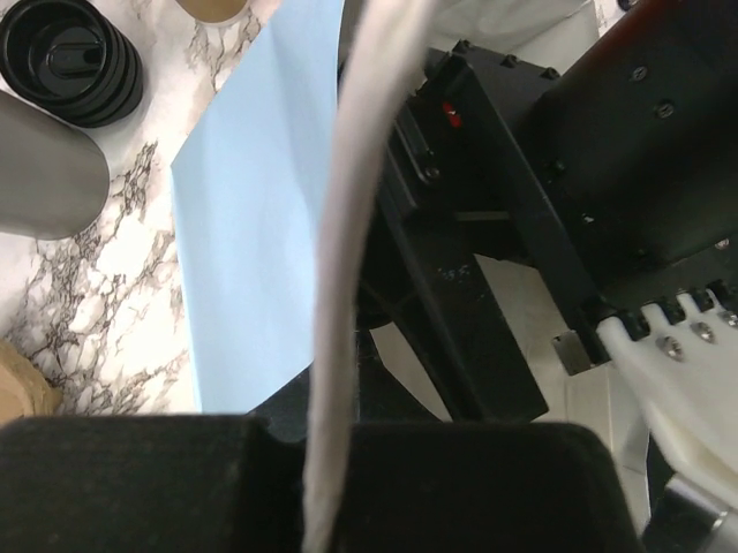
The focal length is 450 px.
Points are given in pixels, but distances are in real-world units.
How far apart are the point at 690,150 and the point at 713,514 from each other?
2.97 inches

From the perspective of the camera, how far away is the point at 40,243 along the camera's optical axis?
1.325 feet

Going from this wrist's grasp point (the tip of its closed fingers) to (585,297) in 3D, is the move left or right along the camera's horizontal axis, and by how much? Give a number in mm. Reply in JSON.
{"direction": "right", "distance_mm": 53}

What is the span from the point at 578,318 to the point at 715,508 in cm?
4.8

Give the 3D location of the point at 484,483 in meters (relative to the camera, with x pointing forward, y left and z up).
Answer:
(0.031, -0.008, -0.014)

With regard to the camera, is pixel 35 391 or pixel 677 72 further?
pixel 35 391

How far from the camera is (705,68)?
82mm

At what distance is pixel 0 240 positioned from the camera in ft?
1.327

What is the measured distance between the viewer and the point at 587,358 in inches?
3.99

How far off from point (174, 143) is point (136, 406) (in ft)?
0.778

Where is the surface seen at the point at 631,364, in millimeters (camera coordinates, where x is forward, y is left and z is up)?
(95, -55, -18)

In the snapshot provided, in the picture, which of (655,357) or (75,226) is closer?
(655,357)

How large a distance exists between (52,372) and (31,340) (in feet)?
0.114

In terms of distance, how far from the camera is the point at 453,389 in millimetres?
105

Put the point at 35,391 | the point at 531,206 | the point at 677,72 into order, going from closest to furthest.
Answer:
the point at 677,72, the point at 531,206, the point at 35,391

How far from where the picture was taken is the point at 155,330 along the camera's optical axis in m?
0.399

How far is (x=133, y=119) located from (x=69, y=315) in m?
0.186

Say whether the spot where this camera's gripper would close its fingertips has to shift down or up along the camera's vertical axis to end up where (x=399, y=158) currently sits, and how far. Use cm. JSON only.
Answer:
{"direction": "up", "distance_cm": 4.8}

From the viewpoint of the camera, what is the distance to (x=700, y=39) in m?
0.082

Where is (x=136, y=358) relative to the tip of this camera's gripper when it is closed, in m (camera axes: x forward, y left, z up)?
(0.250, 0.203, -0.050)

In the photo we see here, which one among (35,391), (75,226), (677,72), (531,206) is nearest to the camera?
(677,72)

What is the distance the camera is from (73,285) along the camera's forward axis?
0.402 metres

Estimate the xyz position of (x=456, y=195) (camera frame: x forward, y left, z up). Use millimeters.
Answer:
(111, -21, 21)

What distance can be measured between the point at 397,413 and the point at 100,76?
39.1 centimetres

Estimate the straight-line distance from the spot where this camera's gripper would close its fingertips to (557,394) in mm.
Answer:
282

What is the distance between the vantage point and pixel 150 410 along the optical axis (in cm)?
39.8

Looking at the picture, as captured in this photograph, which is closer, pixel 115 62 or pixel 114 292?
pixel 115 62
